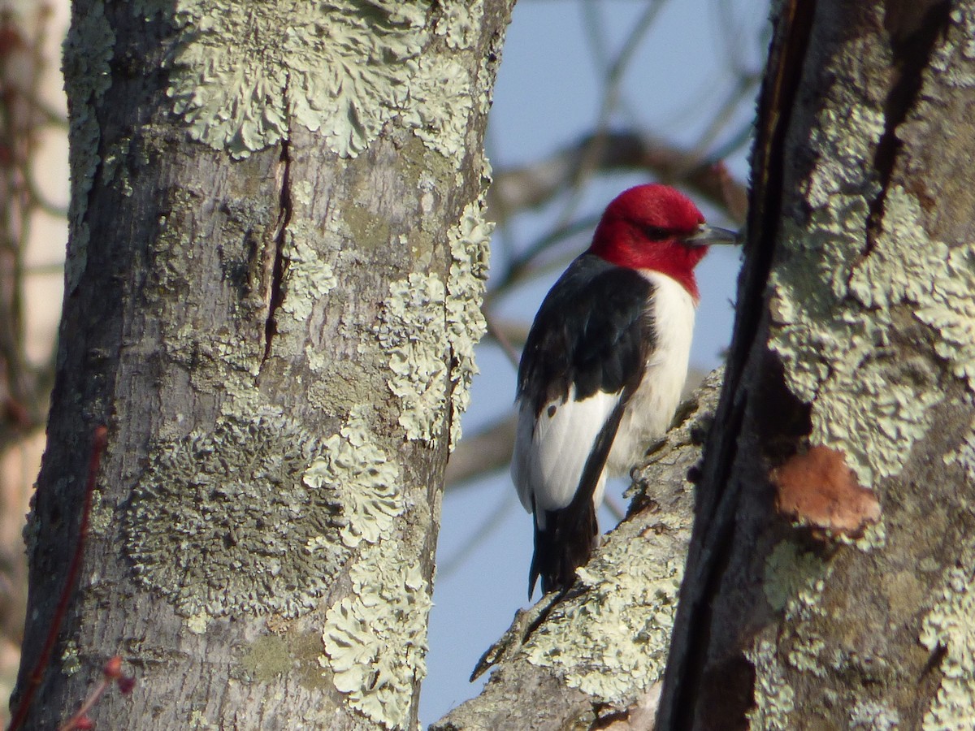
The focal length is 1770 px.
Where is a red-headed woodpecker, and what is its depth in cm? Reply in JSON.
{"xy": [604, 369], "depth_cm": 76.0}
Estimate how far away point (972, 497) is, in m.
0.360
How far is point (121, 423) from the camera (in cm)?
42.6
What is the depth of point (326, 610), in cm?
42.8
